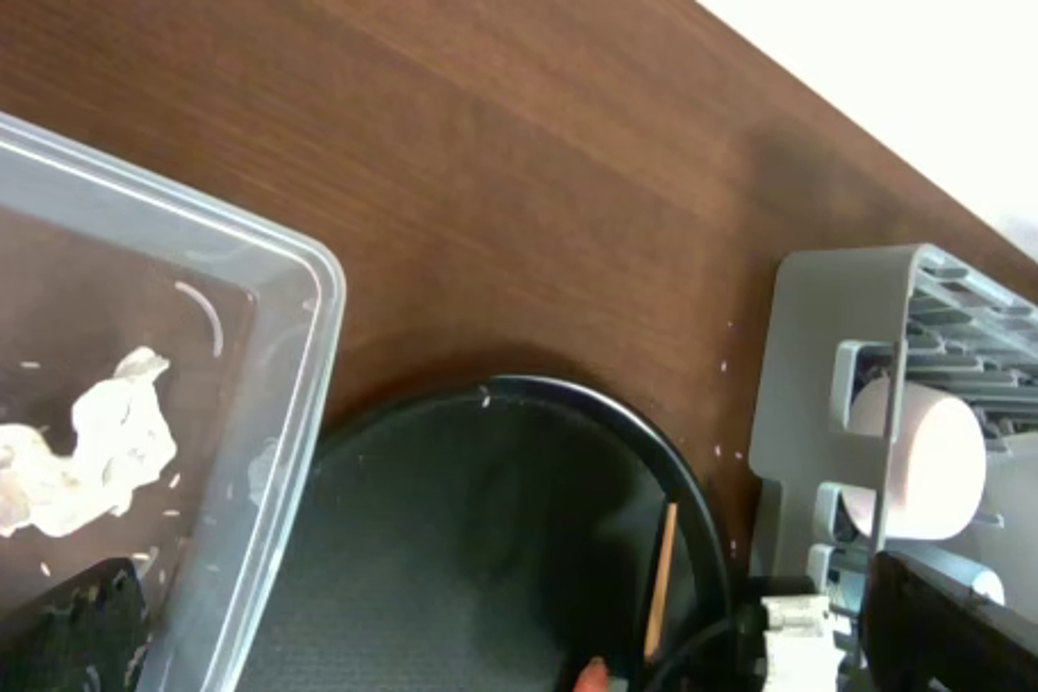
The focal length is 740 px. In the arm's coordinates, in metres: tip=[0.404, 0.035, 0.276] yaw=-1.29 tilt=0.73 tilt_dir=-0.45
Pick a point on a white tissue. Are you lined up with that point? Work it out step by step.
White tissue: pixel (44, 490)
Spot straight below the gripper: (188, 435)
Offset right in the image ≈ -0.055 m
Offset up in the image ≈ -0.018 m
Image right, in the arm's axes = (cos(yaw), sin(yaw)) = (cos(-1.29), sin(-1.29)) = (0.277, -0.961)
Image up, in the arm's axes = (-sin(yaw), cos(yaw)) = (0.961, 0.277)
Move = offset right × image right + offset up × image up = -0.055 × (0.277, -0.961) + (-0.018) × (0.961, 0.277) = (-0.033, 0.048) m
New position = tip + move = (0.404, 0.035) + (-0.033, 0.048) = (0.371, 0.083) m
Length of the move = √((-0.033)² + 0.048²) = 0.058 m
Lined up (within 0.02 m)? 0.058 ≥ 0.02, so no
